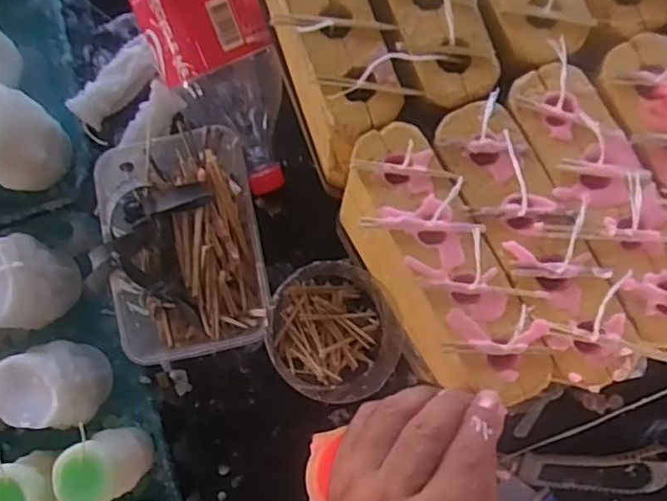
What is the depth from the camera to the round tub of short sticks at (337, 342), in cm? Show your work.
Edges: (334, 260), (334, 404)
Real span across the line of sight: about 10.9 cm
Span in the image = 404 - 260 = 144 px
Focal length: about 650 px
Depth = focal length * real span / span in the image = 650 * 10.9 / 144 = 49.2 cm
